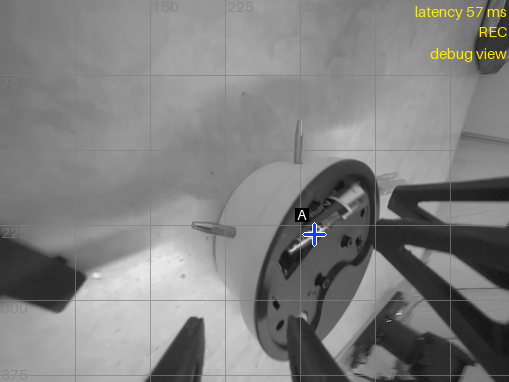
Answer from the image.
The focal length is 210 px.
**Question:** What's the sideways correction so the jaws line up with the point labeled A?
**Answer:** It comes to 1.5 inches to the right.

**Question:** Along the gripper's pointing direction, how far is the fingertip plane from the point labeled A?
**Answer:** 0.9 inches in the pointing direction.

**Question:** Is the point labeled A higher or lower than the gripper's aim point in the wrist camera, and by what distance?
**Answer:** Move 1.0 inches up.

